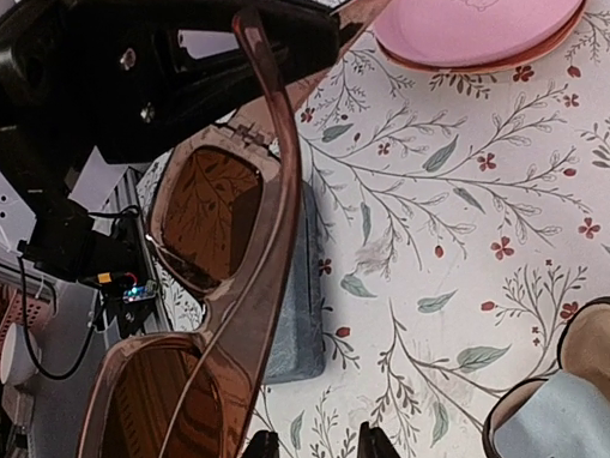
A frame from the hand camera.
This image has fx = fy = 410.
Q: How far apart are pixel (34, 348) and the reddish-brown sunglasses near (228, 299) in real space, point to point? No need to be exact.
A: 74 cm
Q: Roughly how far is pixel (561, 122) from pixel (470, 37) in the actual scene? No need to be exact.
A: 10 cm
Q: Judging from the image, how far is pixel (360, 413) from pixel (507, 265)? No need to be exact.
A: 13 cm
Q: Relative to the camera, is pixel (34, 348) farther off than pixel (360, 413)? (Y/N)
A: Y
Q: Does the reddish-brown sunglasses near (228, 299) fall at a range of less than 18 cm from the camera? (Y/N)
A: Y
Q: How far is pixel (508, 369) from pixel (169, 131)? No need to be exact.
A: 20 cm
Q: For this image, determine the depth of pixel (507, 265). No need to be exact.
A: 22 cm
